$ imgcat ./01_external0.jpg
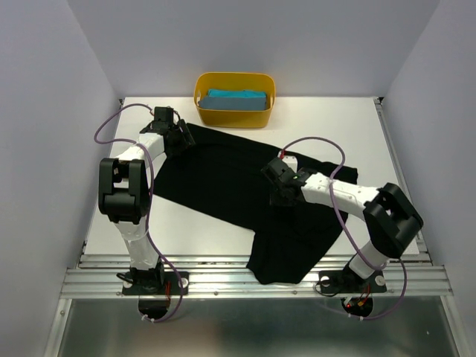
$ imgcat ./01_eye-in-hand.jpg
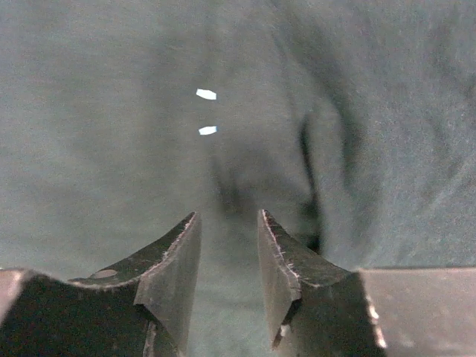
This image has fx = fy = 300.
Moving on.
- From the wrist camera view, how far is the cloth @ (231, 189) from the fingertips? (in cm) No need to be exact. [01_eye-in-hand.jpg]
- I'd put it at 3 cm.
